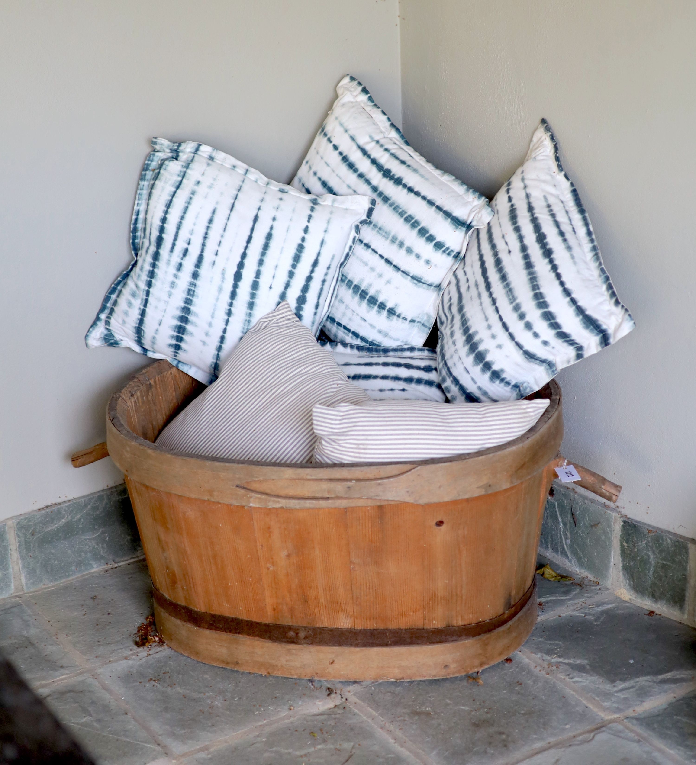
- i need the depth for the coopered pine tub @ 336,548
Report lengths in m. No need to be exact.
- 2.01 meters
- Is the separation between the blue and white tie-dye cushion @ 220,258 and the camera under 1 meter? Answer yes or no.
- No
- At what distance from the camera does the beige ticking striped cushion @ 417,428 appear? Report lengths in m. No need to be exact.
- 1.99 meters
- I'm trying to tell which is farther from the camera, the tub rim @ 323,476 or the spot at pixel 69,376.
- The spot at pixel 69,376
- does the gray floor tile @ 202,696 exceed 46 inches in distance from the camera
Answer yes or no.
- Yes
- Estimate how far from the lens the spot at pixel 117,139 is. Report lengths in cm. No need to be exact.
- 244 centimeters
